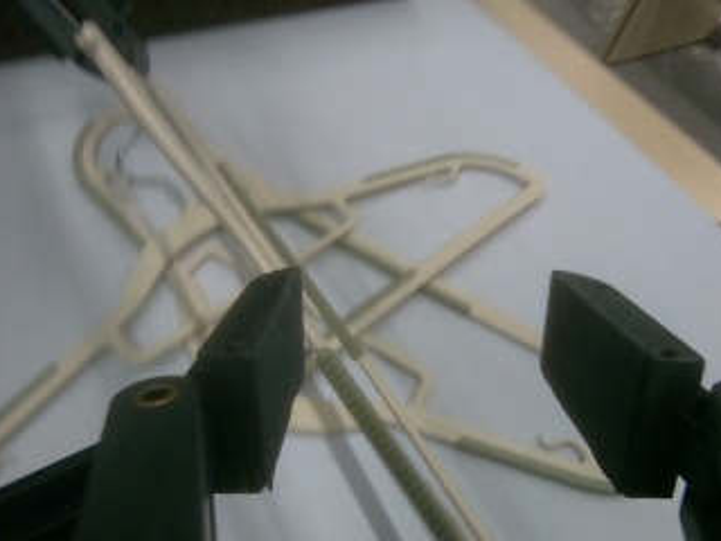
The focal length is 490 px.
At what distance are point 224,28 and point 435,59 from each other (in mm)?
185

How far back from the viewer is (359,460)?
0.235 m

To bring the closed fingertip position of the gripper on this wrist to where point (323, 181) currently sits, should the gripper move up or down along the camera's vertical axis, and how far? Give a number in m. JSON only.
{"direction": "up", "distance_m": 0.067}

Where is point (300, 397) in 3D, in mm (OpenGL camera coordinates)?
(-30, -64, -249)

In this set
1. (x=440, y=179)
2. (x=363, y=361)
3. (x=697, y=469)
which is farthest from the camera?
(x=440, y=179)

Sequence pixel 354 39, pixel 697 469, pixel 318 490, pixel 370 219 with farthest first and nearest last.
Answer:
pixel 354 39
pixel 370 219
pixel 318 490
pixel 697 469

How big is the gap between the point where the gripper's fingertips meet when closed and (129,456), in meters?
0.070

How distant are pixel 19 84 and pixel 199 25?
140 mm

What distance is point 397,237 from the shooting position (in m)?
0.314

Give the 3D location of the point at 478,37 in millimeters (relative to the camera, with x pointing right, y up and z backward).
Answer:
(114, 224, -464)

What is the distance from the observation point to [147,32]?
39.3 cm

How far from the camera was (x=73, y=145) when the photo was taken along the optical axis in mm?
329

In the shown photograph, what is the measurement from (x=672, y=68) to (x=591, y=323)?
7.136 ft

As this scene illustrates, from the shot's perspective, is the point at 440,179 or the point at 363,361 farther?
the point at 440,179

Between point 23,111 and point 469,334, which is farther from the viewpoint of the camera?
point 23,111

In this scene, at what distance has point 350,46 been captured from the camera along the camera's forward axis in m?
0.430

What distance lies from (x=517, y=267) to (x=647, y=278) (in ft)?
0.303

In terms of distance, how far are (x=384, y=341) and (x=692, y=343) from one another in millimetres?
194

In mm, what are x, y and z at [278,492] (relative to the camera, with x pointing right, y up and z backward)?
(-37, -101, -224)

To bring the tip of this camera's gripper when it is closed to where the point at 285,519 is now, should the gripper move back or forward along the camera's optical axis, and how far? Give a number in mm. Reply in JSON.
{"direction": "forward", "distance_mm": 107}

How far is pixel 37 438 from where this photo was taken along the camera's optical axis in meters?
0.228

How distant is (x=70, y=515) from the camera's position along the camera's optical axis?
2.51 inches

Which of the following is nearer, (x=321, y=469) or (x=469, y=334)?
(x=321, y=469)

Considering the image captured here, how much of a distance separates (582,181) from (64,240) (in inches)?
13.84

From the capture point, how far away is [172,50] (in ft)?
1.298

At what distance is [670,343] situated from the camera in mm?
70

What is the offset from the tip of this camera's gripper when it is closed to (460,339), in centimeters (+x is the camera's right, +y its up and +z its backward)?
(4.4, -3.3, -16.6)
